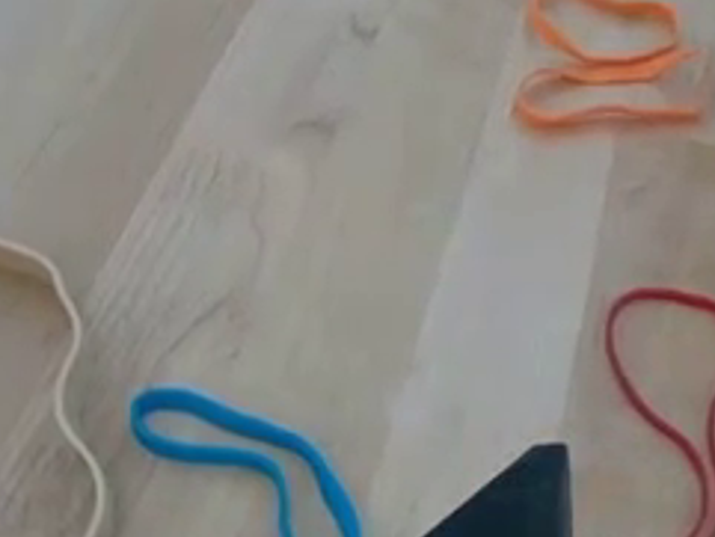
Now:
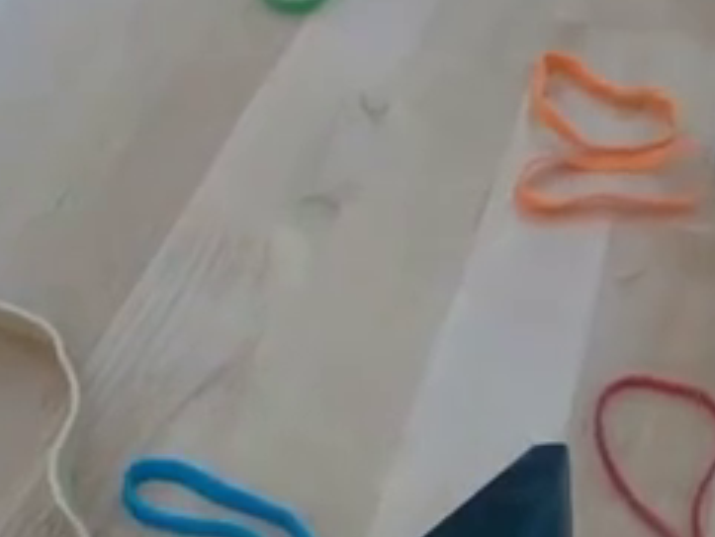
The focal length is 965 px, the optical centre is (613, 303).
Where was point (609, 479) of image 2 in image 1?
[622, 393]
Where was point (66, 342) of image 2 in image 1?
[65, 276]
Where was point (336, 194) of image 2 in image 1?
[331, 117]
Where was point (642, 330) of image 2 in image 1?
[650, 242]
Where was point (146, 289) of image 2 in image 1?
[143, 220]
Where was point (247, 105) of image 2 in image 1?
[235, 30]
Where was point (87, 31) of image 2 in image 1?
out of view
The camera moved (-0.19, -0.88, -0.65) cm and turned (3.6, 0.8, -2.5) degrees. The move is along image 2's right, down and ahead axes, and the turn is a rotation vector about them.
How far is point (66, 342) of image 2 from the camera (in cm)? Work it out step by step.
Same point in image 1: (65, 276)
Lens distortion: small
Corrected for the turn = (65, 276) rotated by (-3.6, -0.8, 2.5) degrees = (48, 312)
Disparity in y = 312 - 342 = -30 px
Pixels from centre = 312 - 303 = 9 px
Depth = (focal length * move down - pixels from centre * move ahead) / disparity = (965 * (-0.88) - 9 * (-0.65)) / (-30) = (-849.2 - (-5.85)) / (-30) = -843.35 / (-30) = 28.1 cm
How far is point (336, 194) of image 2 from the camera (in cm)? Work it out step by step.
Same point in image 1: (331, 117)
Lens distortion: small
Corrected for the turn = (331, 117) rotated by (-3.6, -0.8, 2.5) degrees = (326, 166)
Disparity in y = 166 - 194 = -28 px
Pixels from centre = 166 - 303 = -137 px
Depth = (focal length * move down - pixels from centre * move ahead) / disparity = (965 * (-0.88) - (-137) * (-0.65)) / (-28) = (-849.2 - 89.05) / (-28) = -938.25 / (-28) = 33.5 cm
